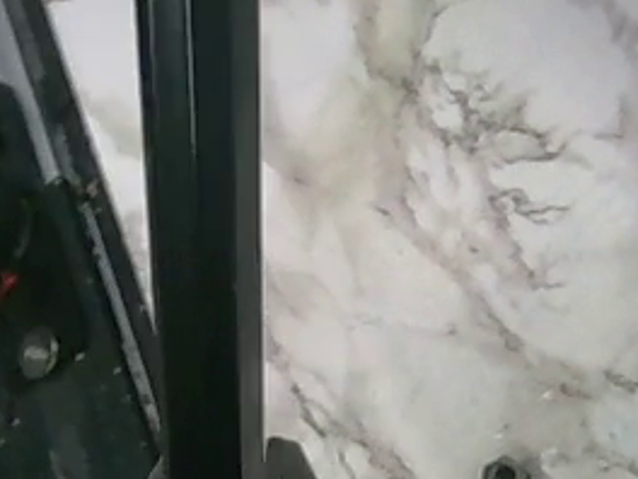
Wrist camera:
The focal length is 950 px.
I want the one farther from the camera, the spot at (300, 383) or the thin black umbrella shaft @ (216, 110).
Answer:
the spot at (300, 383)
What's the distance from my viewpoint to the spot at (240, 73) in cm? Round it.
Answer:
7 centimetres
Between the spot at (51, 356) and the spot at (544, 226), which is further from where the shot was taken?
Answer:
the spot at (51, 356)
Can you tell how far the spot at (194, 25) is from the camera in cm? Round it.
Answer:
7 centimetres
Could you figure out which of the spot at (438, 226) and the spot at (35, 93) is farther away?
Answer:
the spot at (35, 93)
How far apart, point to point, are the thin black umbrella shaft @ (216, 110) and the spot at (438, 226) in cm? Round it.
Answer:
37 centimetres
